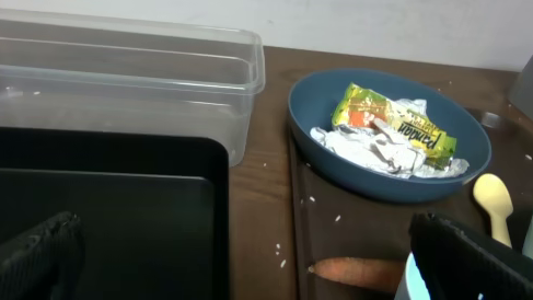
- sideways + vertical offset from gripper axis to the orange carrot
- Right by 92 mm, then down by 145 mm.
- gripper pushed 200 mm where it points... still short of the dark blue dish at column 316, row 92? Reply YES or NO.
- YES.
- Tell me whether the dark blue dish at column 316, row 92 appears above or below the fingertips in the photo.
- Above.
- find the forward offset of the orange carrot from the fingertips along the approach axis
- Approximately 100 mm.
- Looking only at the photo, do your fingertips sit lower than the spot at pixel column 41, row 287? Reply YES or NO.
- NO.
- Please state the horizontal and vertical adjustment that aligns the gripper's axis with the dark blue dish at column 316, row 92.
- Right by 85 mm, then down by 104 mm.
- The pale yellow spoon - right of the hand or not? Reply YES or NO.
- YES.
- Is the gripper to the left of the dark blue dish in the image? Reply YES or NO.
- YES.
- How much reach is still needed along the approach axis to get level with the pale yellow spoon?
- Approximately 192 mm.
